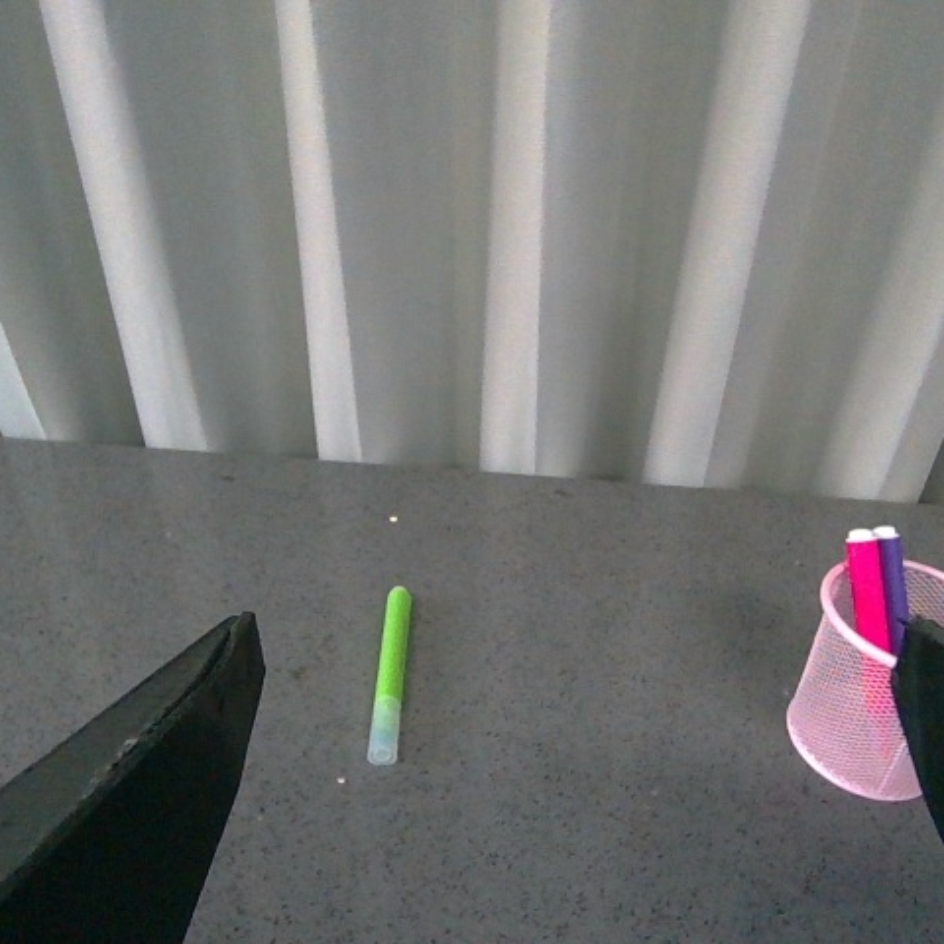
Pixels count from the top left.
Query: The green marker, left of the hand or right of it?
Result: left
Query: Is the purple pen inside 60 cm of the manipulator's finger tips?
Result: yes
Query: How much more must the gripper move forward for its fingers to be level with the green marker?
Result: 24.5 cm
